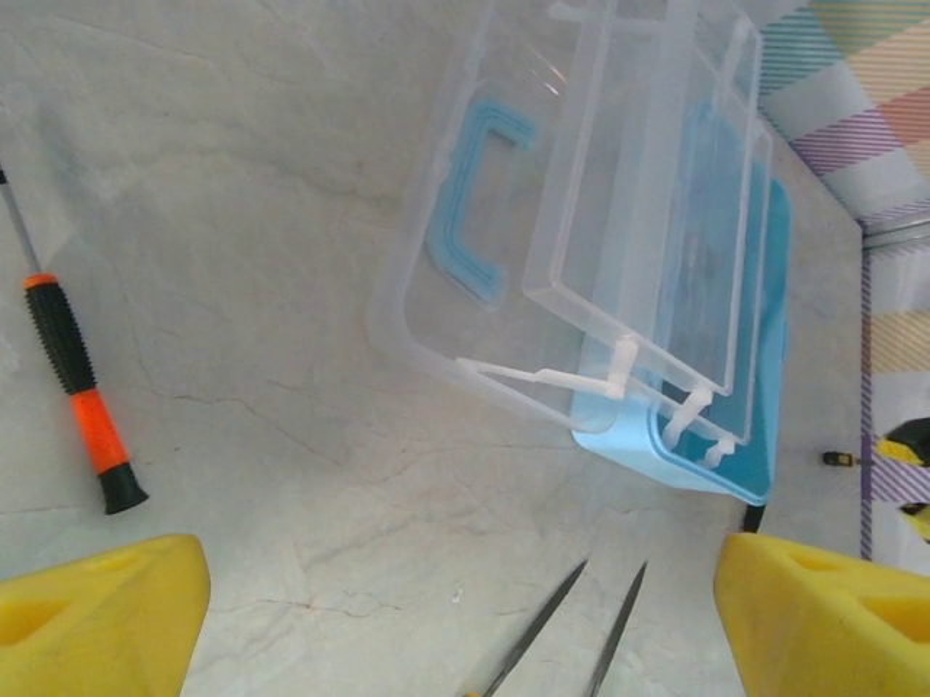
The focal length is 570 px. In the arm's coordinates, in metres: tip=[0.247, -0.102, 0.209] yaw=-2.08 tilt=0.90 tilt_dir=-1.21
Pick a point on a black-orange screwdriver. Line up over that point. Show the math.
Black-orange screwdriver: at (63, 341)
Spot straight below the gripper: (175, 502)
Offset right in the image ≈ -0.047 m
Offset up in the image ≈ 0.061 m
Image right, in the arm's axes = (cos(yaw), sin(yaw)) = (cos(-2.08), sin(-2.08)) = (-0.487, -0.873)
Image up, in the arm's axes = (-sin(yaw), cos(yaw)) = (0.873, -0.487)
Move = offset right × image right + offset up × image up = -0.047 × (-0.487, -0.873) + 0.061 × (0.873, -0.487) = (0.076, 0.011) m
Target = tip + move = (0.247, -0.102) + (0.076, 0.011) = (0.323, -0.091) m
Length of the move = √(0.076² + 0.011²) = 0.077 m
Already lined up (within 0.02 m)? 0.077 ≥ 0.02, so no
